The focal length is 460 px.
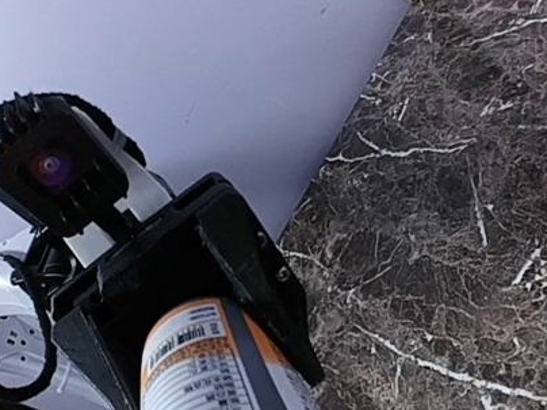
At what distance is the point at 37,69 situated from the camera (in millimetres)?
595

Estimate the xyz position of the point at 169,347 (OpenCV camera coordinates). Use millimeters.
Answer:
(-30, 41, 129)

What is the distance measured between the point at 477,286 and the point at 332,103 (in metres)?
0.466

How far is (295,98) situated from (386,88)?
0.504 feet

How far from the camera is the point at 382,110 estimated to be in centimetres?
66.2

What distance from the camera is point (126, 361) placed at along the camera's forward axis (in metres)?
0.162

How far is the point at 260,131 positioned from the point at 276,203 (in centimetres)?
12.5

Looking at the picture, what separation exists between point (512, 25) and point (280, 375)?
55.8cm

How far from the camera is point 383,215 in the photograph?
1.805 ft

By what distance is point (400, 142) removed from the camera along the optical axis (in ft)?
1.938

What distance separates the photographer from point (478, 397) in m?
0.334

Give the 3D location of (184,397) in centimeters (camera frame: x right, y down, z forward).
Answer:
(-2.1, 4.5, 10.1)

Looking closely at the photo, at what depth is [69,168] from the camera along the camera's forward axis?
14.9 cm

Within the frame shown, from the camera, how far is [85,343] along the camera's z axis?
6.36 inches

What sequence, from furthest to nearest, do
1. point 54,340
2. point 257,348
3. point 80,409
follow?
point 80,409 > point 54,340 > point 257,348

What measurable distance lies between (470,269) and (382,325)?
11.3cm

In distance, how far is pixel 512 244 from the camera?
38.0 cm

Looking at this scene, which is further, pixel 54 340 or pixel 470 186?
pixel 470 186

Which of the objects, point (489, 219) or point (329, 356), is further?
point (329, 356)

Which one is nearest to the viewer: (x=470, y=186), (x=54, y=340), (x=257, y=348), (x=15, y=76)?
(x=257, y=348)

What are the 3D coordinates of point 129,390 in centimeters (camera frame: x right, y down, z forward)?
(-5.0, 6.4, 14.7)

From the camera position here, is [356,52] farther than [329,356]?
Yes

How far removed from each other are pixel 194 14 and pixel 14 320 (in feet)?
1.643
